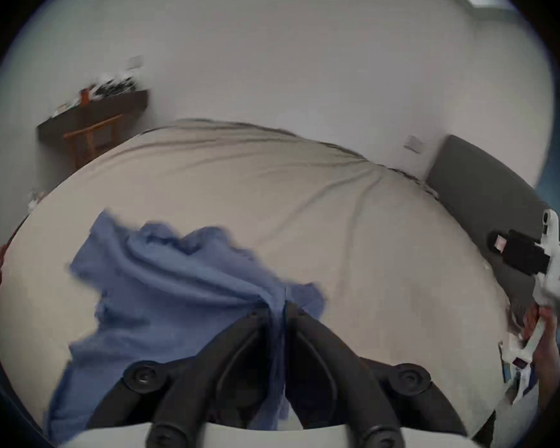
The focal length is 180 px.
How far is point (163,183) from where the picture was taken?
(1) 40.8 cm
(2) 64.4 cm
(1) 40.8 cm
How far is point (393,90) from where the picture was taken?
(1) 82.3 cm
(2) 38.1 cm
(1) 82.3 cm
How far is point (155,214) from where the picture was taken?
(1) 106.7 cm
(2) 17.7 cm
(3) 58.6 cm
(4) 32.2 cm
(4) 32.2 cm
